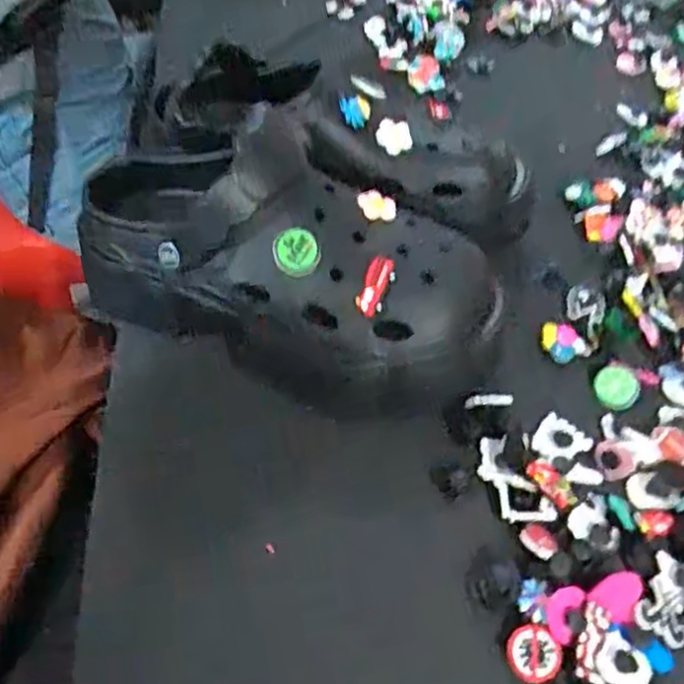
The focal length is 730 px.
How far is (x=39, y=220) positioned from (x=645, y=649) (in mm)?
803

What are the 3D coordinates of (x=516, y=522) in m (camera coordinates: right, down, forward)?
(0.093, 0.097, 0.392)

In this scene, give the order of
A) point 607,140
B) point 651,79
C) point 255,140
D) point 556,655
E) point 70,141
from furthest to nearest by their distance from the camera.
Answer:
point 70,141
point 651,79
point 607,140
point 255,140
point 556,655

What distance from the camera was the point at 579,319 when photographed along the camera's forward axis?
49.6 cm

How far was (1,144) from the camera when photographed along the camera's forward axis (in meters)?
0.848

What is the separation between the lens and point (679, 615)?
1.209ft

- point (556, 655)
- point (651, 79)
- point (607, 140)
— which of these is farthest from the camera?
point (651, 79)

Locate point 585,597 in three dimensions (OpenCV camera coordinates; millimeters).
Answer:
(120, 126, 362)

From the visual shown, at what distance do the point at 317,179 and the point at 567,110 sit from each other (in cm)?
32.3

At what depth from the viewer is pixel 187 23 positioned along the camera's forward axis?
1.011 metres

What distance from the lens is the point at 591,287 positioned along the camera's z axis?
0.508m

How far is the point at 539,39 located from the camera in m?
0.740

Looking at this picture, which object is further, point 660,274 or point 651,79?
point 651,79

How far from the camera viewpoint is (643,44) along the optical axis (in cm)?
72.5

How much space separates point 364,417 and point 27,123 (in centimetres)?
61.8

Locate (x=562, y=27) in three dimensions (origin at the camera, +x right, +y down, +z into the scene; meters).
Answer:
(0.224, -0.322, 0.758)

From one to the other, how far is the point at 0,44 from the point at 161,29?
286 mm

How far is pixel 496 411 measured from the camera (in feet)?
1.415

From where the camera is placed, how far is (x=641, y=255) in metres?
0.520

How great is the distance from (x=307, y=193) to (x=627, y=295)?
0.236 m

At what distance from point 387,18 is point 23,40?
1.339ft

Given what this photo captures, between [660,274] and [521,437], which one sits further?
[660,274]

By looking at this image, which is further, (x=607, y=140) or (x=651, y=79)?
(x=651, y=79)
